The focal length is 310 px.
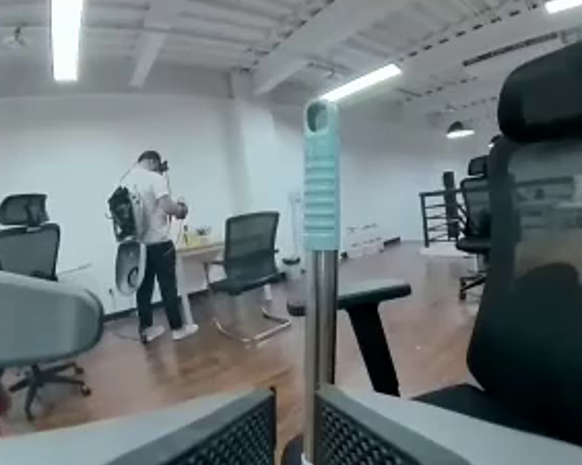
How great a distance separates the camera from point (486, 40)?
3.154m

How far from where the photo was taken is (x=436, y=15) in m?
2.919

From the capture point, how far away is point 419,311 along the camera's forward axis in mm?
2374

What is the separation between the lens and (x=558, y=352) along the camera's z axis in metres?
0.395

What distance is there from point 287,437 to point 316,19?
3.485m

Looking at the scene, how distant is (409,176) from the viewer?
601.0 centimetres

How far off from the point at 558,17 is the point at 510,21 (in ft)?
1.858

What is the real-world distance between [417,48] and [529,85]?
4179mm

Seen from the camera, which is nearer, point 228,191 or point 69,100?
point 69,100

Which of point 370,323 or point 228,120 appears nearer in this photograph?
point 370,323

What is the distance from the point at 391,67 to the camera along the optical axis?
306.3 cm

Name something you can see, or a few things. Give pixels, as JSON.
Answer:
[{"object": "mop", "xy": [316, 255]}]

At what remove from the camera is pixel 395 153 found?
5.901 metres

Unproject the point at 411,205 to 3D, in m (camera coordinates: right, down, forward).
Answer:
(2.478, -0.558, 6.138)

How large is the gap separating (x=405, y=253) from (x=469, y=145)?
2711 mm

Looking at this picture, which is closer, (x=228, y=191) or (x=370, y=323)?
(x=370, y=323)

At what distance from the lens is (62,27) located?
1.551m

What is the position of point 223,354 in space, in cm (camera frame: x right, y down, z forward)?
(-48.0, 86.4, 210.8)
